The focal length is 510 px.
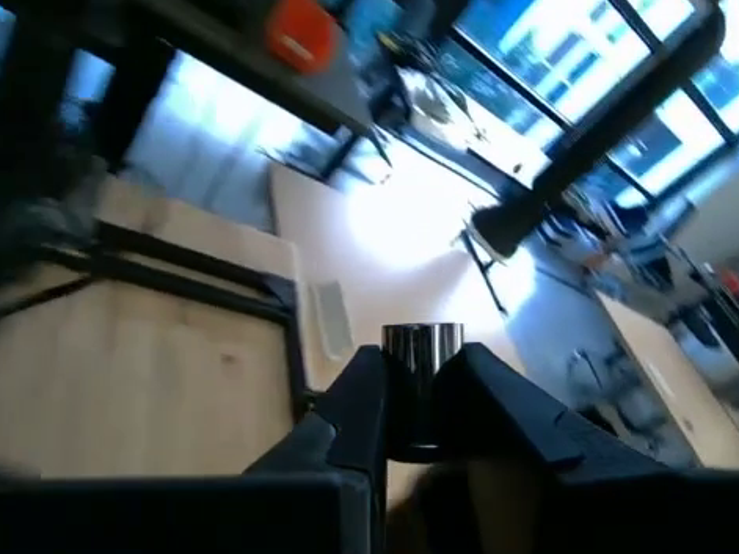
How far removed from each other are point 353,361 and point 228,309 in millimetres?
648

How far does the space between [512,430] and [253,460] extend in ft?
1.89

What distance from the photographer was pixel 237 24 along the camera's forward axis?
0.83 metres

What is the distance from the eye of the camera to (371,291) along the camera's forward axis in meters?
1.09

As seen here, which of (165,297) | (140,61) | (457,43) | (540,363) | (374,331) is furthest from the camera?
(457,43)

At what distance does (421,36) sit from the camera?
2843 millimetres

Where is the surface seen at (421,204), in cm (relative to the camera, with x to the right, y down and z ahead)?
(32.7, -45.4, 319.8)

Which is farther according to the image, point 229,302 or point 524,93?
point 524,93

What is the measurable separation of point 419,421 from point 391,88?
2.36m

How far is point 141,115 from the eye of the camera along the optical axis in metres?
0.86

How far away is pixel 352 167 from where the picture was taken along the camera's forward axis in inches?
116.01

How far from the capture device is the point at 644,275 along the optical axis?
4110mm

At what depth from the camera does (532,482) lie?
0.06m

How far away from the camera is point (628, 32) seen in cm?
354.1

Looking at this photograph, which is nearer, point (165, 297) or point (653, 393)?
point (165, 297)

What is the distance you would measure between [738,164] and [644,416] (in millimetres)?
2284

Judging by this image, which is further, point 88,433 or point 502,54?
point 502,54

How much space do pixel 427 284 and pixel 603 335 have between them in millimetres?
3064

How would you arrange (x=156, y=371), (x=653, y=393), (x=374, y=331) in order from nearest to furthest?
(x=156, y=371) → (x=374, y=331) → (x=653, y=393)

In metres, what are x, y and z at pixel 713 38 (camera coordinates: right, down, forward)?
(1.088, -0.756, 1.582)

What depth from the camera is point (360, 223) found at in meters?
1.28

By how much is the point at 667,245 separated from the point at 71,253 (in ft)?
14.54

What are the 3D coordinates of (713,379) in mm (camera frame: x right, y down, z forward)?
(1763, 524, 2550)
